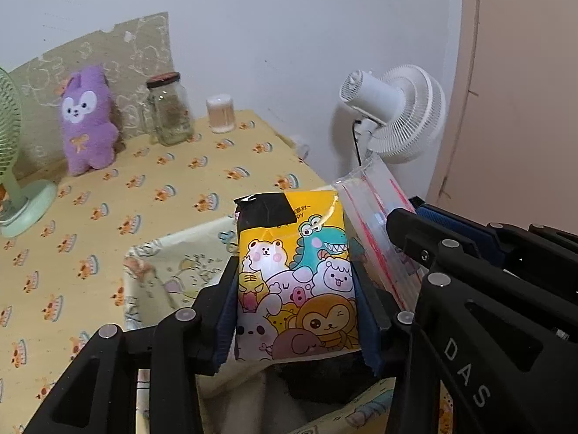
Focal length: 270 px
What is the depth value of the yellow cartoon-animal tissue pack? Approx. 0.093 meters
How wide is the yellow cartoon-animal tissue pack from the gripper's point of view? Approx. 0.044 meters
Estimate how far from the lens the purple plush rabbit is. Approx. 0.409 meters
